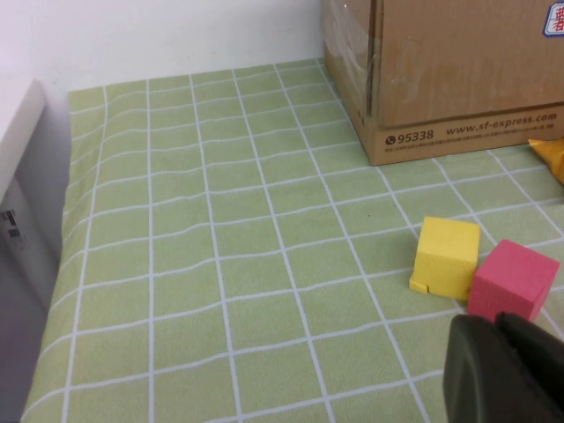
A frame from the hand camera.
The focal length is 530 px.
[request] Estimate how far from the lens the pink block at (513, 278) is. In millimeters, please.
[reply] approximately 318mm
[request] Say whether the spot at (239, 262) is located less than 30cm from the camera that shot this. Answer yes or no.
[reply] no
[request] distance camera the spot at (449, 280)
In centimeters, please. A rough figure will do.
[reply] approximately 35cm
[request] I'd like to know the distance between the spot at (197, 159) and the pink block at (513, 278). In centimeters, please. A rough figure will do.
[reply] approximately 30cm
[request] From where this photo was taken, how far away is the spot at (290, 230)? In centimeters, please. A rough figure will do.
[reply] approximately 42cm
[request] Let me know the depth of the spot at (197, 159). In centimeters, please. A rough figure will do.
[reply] approximately 51cm
